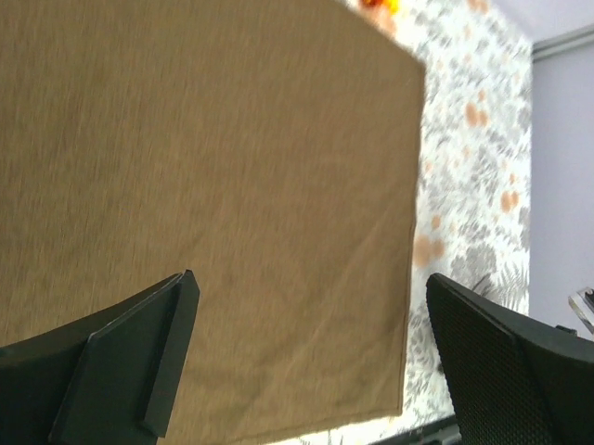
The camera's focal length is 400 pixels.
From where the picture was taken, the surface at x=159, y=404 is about 0.115 m away.
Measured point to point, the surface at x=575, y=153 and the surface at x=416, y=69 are 0.471 m apart.
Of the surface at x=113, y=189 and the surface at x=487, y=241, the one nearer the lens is the surface at x=113, y=189.
